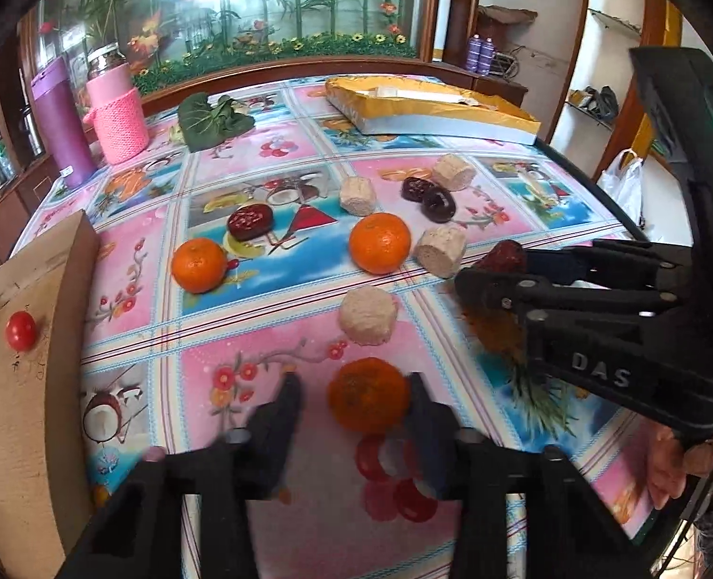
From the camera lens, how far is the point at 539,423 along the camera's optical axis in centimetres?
11.6

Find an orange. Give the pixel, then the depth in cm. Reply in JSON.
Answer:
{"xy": [368, 394], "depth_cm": 10.4}

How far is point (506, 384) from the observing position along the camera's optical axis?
130 millimetres

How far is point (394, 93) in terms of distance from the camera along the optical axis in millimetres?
384

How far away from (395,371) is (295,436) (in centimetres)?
5.2

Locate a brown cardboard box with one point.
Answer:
(27,363)

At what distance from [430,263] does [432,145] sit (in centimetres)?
20.5

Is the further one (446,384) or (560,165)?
(560,165)

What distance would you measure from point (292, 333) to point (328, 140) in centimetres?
23.8

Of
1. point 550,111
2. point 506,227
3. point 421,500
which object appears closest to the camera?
point 421,500

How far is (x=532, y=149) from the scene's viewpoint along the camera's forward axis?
0.35 metres

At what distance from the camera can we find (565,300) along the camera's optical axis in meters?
0.08

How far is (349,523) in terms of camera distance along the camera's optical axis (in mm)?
89

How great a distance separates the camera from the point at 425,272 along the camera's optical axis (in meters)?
0.17

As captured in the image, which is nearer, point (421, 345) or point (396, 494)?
point (396, 494)

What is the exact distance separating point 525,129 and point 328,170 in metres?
0.32

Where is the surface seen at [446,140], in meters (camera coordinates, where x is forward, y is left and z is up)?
(0.317, -0.112, 0.186)

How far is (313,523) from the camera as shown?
0.289 ft

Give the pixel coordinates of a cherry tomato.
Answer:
[22,329]

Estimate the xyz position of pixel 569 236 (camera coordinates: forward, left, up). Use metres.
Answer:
(0.217, -0.200, 0.052)
